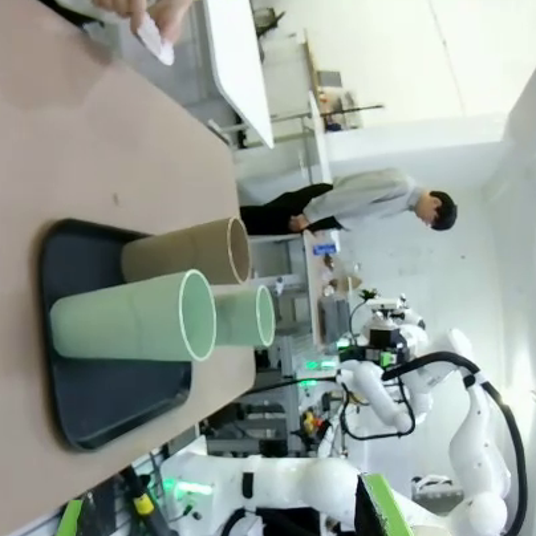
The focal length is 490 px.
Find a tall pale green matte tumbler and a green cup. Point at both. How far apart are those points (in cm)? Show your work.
Tall pale green matte tumbler: at (157, 319), depth ≈ 43.1 cm
Green cup: at (246, 309), depth ≈ 65.2 cm
Offset in the image plane ≈ 10.0 cm
Depth offset = 65.2 - 43.1 = 22.1 cm
Total distance = √(offset in the image plane² + depth offset²) = √(10.0² + 22.1²) = 24.3 cm
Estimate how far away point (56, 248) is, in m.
0.515
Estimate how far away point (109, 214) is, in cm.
62.5
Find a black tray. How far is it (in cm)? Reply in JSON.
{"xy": [101, 398], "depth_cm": 56.6}
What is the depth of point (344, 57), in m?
4.456
